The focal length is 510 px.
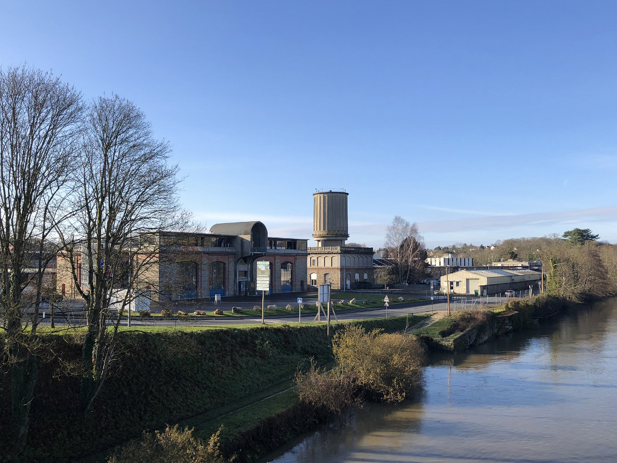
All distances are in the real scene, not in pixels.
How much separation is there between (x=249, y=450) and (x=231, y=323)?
16.0 metres

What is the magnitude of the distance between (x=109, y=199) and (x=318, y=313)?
915 inches

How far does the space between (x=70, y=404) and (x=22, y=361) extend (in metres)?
2.70

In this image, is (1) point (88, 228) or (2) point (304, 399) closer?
(1) point (88, 228)

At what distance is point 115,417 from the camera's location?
1757 centimetres

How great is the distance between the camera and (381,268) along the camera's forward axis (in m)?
76.7

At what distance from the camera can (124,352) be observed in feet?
61.9

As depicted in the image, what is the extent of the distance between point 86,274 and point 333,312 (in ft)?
66.1

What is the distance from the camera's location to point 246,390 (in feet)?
76.9

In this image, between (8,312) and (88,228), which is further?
(88,228)

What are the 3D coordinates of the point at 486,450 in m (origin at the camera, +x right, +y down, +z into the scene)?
(6.47, 7.95, 18.42)

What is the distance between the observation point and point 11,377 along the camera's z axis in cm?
1575

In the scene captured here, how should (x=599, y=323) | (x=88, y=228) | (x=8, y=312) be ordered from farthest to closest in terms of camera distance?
(x=599, y=323)
(x=88, y=228)
(x=8, y=312)

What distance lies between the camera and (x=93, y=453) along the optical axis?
51.8 feet

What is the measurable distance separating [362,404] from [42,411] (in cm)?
1369

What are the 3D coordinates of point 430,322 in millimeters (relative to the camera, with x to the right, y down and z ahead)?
(10221, 7624, 42562)

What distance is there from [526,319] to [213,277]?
31597 mm

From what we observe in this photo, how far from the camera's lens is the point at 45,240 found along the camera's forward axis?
15.2 metres

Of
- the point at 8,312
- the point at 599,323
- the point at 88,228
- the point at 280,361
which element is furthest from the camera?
the point at 599,323

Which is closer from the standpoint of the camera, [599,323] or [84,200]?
[84,200]

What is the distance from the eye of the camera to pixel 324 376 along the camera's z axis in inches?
905

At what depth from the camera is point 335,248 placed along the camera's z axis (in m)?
74.7

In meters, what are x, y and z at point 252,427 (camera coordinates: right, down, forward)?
(-2.04, 7.13, 18.46)
